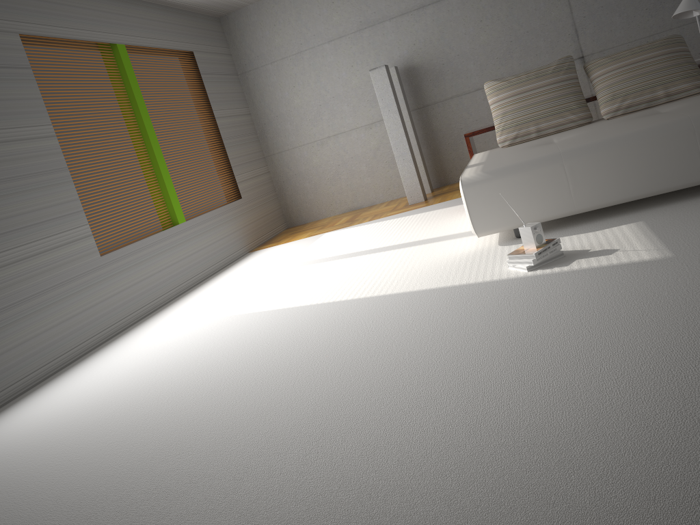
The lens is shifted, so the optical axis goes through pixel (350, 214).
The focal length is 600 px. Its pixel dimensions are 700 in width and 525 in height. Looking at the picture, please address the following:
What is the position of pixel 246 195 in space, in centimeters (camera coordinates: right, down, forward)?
(-136, -25, 793)

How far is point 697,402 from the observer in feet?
5.64

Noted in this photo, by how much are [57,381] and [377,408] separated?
9.47 feet

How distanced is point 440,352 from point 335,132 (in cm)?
605

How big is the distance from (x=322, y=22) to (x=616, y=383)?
704 cm

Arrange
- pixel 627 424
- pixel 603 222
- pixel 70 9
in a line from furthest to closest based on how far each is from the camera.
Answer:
pixel 70 9 → pixel 603 222 → pixel 627 424

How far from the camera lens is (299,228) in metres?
8.42

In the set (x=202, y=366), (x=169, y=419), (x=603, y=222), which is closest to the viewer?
(x=169, y=419)

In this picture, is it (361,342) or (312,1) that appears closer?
(361,342)

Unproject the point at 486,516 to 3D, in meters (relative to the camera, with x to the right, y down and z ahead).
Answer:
(0.34, 0.76, 1.52)

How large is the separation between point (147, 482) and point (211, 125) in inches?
244

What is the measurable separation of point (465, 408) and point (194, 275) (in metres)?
4.74

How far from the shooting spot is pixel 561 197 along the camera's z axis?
3.95 metres

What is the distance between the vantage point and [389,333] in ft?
10.1

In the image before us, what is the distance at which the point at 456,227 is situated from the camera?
5.19 metres

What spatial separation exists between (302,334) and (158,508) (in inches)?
60.2

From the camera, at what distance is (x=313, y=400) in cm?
254

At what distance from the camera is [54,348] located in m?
4.47

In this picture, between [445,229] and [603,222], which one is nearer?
[603,222]

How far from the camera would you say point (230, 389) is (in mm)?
2989

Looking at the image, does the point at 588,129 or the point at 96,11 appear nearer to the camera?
the point at 588,129

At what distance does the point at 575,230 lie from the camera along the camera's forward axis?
393 centimetres

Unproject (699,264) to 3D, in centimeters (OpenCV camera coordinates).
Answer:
(157, 23, 272)
